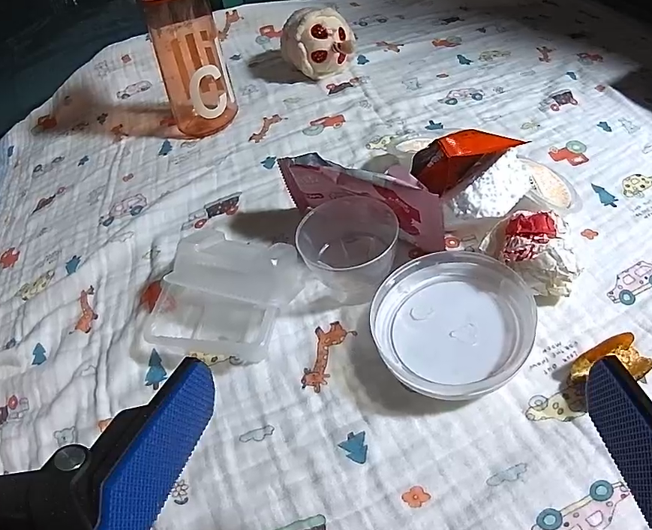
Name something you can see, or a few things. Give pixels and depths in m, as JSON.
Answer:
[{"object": "bare bowl", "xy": [452, 326], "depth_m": 0.265}]

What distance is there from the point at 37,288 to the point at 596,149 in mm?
539

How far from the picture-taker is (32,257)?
0.40 m

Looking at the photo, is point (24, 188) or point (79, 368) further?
point (24, 188)

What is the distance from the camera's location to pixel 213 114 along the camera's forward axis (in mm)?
466

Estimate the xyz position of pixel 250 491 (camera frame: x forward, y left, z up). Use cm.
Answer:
(23.4, 4.6, -12.6)

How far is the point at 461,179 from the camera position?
0.28 meters

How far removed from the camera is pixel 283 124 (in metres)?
0.47

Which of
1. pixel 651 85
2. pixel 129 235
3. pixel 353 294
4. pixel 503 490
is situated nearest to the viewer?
pixel 503 490

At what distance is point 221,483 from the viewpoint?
0.784 feet

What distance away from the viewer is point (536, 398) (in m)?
0.24

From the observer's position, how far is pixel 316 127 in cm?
45.3

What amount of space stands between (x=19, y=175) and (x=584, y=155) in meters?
0.67

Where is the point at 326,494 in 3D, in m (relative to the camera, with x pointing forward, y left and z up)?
(0.227, 0.004, -0.123)

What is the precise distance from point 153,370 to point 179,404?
216mm

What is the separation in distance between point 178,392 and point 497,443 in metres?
0.19

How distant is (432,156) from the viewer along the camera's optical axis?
0.29 m

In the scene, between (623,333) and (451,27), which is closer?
(623,333)
